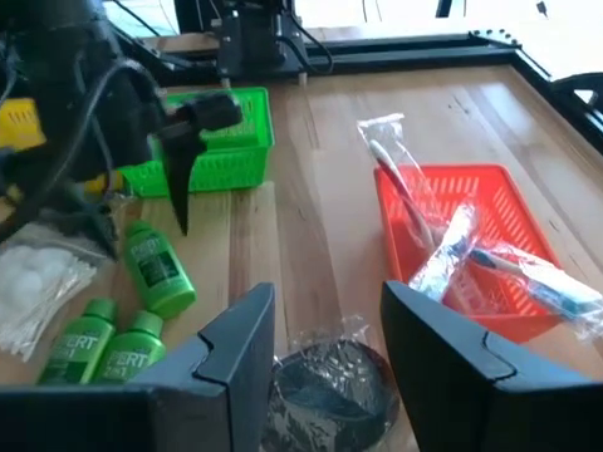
what depth is the point at (568, 98) at
(Unit: centimeters) Tell me briefly.
Answer:
The point at (568, 98) sits about 50.3 centimetres away.
what depth is the point at (202, 279) at
(Unit: centimeters) Tell me briefly.
Answer:
The point at (202, 279) sits about 33.6 centimetres away.
what depth is the point at (500, 368) at
(Unit: centimeters) Tell me briefly.
Answer:
The point at (500, 368) sits about 6.1 centimetres away.
